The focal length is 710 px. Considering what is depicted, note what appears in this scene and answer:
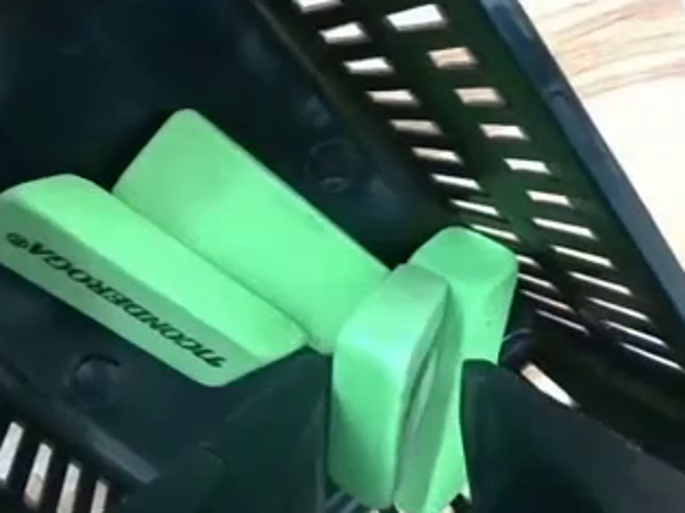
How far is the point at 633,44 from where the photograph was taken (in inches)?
5.98

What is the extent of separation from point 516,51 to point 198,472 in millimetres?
59

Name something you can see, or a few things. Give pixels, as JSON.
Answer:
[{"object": "green stick", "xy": [394, 435]}, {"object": "bright-green stick", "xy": [405, 383]}]

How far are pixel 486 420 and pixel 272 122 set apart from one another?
6.7 cm

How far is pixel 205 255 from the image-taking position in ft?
0.397

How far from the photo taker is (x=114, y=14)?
0.382 ft

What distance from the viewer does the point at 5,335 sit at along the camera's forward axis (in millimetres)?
128

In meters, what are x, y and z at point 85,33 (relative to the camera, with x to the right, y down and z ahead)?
(-0.043, -0.037, 0.116)

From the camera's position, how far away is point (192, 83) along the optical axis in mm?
123

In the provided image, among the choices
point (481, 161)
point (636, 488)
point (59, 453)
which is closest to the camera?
point (636, 488)

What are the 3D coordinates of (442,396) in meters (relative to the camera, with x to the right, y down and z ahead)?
(0.017, 0.025, 0.123)

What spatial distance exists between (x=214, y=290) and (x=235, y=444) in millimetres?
45

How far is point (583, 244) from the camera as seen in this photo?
0.360 ft

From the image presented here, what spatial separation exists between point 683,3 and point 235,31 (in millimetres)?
98

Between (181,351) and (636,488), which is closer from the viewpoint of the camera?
(636,488)

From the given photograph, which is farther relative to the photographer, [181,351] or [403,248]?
[403,248]

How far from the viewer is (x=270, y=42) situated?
0.411ft

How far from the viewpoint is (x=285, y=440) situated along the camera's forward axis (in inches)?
3.02
